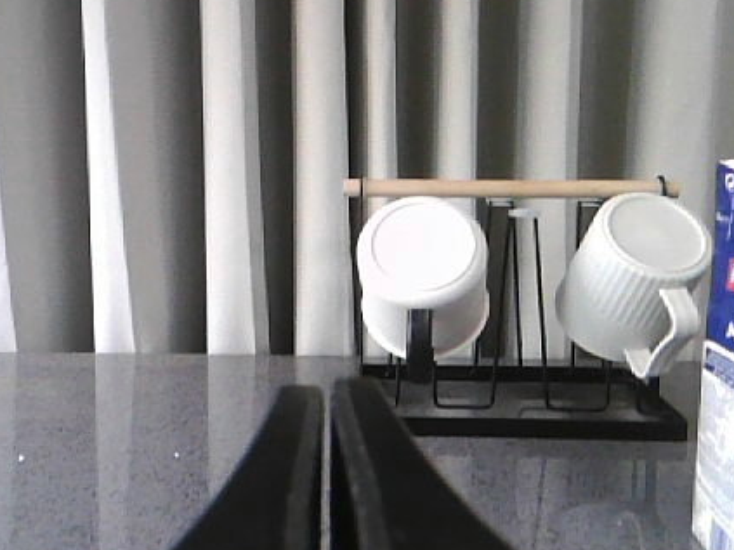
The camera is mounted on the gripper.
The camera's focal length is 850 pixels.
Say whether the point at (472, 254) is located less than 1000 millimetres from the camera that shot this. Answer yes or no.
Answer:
Yes.
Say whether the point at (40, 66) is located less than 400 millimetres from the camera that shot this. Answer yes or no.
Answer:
No.
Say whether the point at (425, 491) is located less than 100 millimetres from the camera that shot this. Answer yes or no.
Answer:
Yes.
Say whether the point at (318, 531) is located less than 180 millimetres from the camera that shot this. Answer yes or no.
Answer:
Yes.
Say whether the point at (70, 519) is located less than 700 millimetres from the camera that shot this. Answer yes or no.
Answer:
Yes.
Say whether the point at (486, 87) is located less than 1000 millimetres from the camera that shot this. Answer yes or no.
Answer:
Yes.
